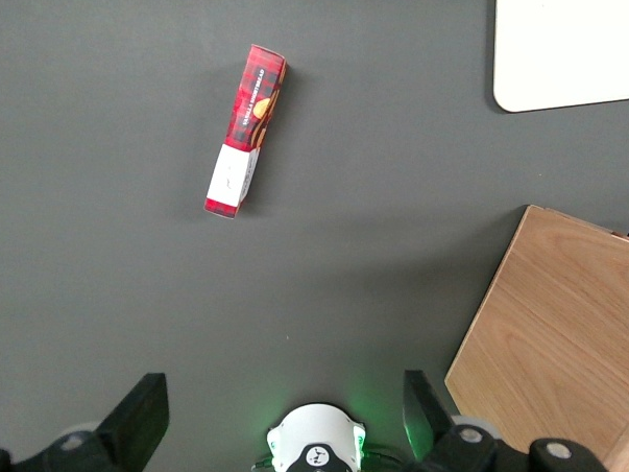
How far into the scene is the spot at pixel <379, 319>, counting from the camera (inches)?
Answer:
27.5 in
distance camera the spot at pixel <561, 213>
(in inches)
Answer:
23.7 in
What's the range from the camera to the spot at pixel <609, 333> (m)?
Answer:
0.438 m
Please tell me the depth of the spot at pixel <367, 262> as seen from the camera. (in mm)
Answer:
666 mm
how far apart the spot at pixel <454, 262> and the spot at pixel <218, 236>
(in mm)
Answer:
388 mm
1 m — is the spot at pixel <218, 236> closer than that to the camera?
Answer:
yes
